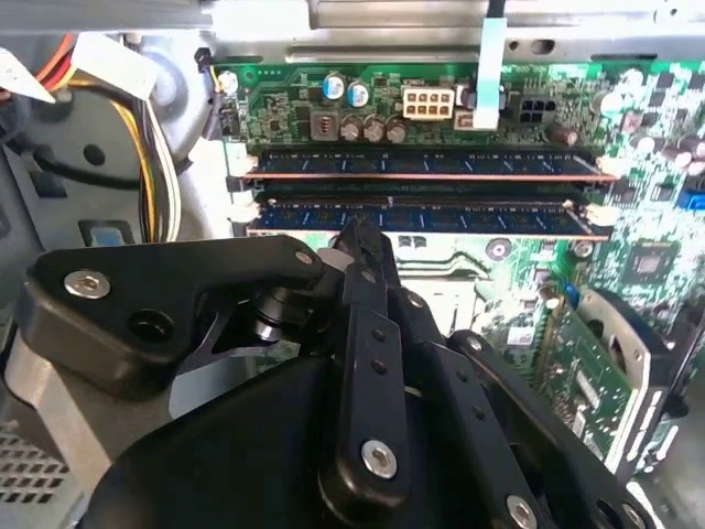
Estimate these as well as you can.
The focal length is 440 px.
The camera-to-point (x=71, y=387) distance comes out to 6.3 cm.
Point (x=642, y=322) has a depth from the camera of 16.5 cm.
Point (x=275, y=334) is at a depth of 10.6 cm.
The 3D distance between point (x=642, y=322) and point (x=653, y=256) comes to 5.5 cm.
